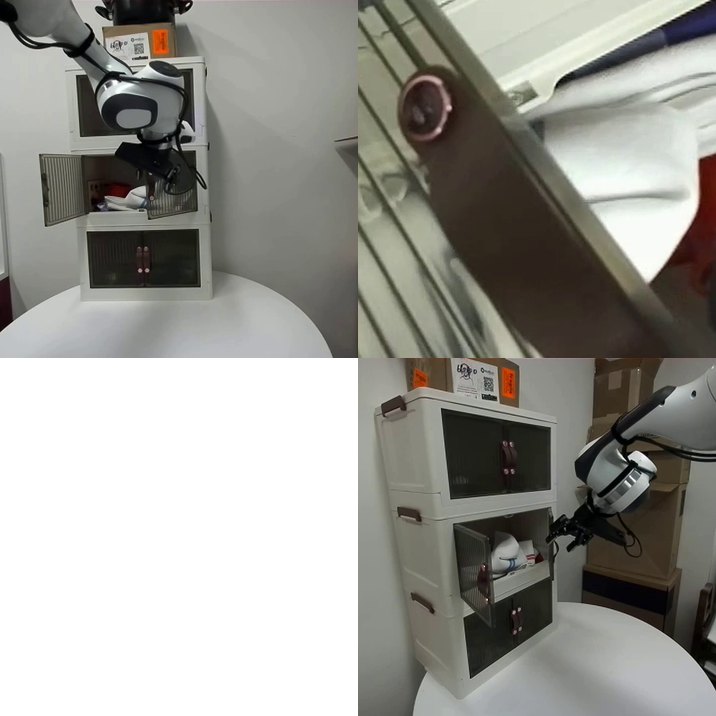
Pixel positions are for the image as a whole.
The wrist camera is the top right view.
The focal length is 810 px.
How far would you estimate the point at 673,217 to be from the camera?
34.1cm

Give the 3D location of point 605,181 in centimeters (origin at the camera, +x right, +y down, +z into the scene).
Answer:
(2.6, 0.1, 34.1)

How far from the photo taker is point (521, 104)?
0.33 metres

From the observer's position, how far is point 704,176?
1.350 feet

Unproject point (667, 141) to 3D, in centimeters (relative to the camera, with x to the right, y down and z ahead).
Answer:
(5.1, -1.6, 35.4)

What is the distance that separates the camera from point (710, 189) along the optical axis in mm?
409

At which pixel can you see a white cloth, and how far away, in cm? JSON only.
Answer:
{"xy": [622, 171], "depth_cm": 34.3}

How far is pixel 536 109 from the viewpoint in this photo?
1.223 ft

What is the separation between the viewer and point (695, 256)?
16.22 inches

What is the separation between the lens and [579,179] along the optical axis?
341 mm

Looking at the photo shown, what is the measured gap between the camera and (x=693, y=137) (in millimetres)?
363
